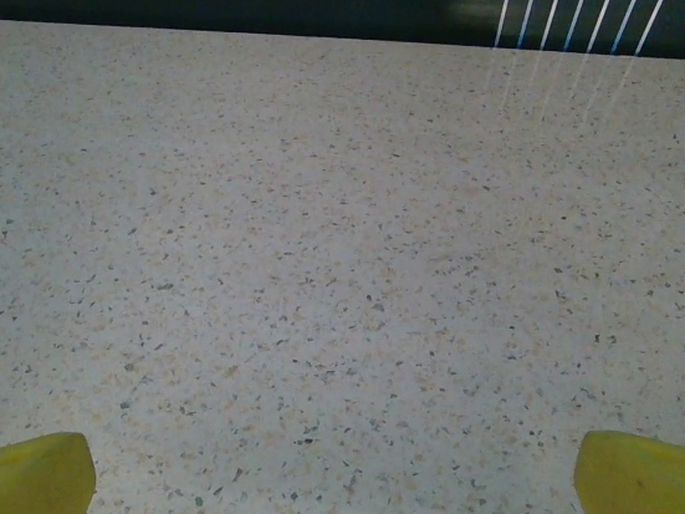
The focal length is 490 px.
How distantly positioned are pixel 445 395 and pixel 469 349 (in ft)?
0.083

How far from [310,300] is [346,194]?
7.8cm

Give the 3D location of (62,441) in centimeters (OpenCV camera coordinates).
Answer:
(-5.0, 3.3, 8.4)

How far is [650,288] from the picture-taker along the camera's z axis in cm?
23.2

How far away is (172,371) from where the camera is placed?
0.649ft

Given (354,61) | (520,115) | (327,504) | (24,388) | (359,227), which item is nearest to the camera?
(327,504)

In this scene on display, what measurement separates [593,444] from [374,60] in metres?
0.359

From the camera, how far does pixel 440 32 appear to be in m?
0.423

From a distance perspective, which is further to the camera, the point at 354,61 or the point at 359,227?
the point at 354,61

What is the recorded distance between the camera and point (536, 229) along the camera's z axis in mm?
259

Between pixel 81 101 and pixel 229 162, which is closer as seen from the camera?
pixel 229 162

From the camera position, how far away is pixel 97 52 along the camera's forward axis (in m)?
0.404

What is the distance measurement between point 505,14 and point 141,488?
0.420 meters

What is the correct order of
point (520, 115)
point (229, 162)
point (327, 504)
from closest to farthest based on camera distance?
point (327, 504) → point (229, 162) → point (520, 115)

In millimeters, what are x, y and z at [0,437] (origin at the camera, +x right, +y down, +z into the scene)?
(-131, 69, 177)

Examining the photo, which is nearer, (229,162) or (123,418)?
(123,418)

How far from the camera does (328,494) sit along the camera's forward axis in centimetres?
16.6

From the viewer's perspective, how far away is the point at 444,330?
0.214 m

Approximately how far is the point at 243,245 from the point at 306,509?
13.2cm

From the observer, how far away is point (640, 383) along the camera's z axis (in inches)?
7.75

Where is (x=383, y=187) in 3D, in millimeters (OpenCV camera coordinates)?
(23, -40, 282)

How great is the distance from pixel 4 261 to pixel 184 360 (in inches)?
4.71

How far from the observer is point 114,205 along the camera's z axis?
26.9cm
